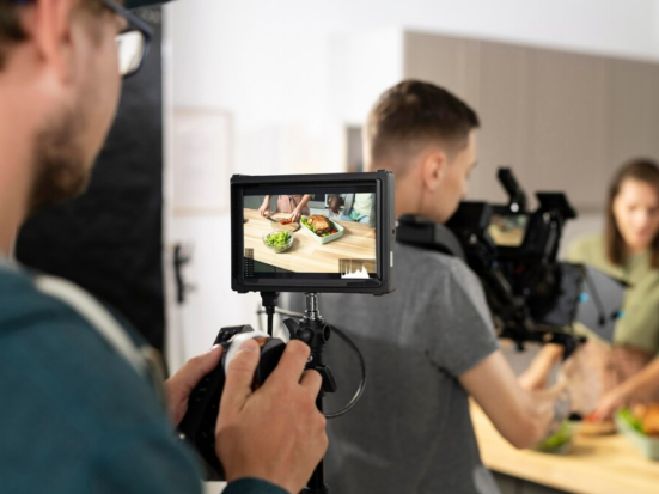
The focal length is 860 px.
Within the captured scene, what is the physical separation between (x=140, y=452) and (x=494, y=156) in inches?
115

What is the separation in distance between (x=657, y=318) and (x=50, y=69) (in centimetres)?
274

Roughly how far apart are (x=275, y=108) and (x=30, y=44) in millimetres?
2742

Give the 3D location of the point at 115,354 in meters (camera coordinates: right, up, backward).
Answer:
(-0.10, -0.05, -0.39)

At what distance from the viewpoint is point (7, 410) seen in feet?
1.15

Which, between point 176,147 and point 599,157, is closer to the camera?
point 176,147

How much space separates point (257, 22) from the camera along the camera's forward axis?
3095 millimetres

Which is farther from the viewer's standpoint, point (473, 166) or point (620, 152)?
point (620, 152)

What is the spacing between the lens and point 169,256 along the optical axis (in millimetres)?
2826

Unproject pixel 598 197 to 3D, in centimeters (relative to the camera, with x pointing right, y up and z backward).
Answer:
(118, 21, -376)

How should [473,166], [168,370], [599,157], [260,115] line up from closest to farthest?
[473,166]
[168,370]
[260,115]
[599,157]

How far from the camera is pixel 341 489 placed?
937 millimetres

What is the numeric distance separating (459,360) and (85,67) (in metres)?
0.68

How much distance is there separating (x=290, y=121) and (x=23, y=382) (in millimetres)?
2860

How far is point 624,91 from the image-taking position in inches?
148

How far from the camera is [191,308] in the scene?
2.80m

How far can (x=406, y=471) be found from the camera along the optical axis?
1.02m

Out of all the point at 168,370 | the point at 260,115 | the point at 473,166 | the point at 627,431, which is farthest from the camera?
the point at 260,115

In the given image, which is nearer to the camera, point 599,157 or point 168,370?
point 168,370

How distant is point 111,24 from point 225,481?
0.98ft

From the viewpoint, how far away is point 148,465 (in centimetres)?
36

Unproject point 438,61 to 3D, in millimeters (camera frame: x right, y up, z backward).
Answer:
(380, 648, -3007)

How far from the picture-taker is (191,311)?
2.72 m
